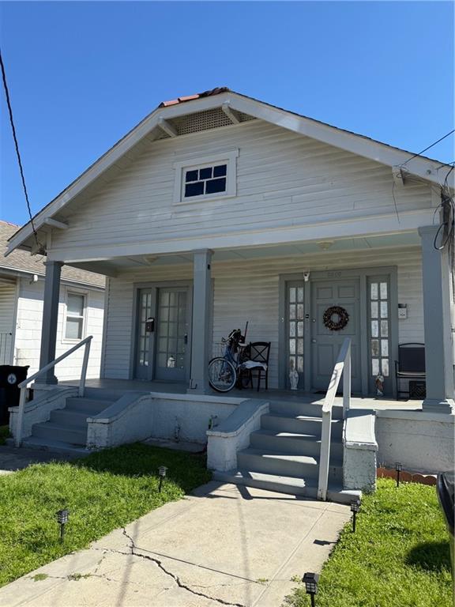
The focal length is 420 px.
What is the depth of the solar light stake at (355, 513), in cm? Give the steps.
Edges: (356, 499), (353, 532)
Physical span ~ 27.1 cm
Span in pixels = sqrt((356 - 353)**2 + (532 - 499)**2) = 33 px
Depth = focal length * physical span / span in pixels = 420 * 27.1 / 33 = 344.9 cm
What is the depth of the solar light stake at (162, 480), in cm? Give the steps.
Edges: (163, 465), (159, 492)
Physical span ~ 28.9 cm
Span in pixels = sqrt((163 - 159)**2 + (492 - 465)**2) = 27 px
Depth = focal length * physical span / span in pixels = 420 * 28.9 / 27 = 449.6 cm
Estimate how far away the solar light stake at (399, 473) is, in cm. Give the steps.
Edges: (398, 463), (398, 487)
Physical span ~ 26.6 cm
Span in pixels = 487 - 463 = 24 px
Depth = focal length * physical span / span in pixels = 420 * 26.6 / 24 = 465.5 cm
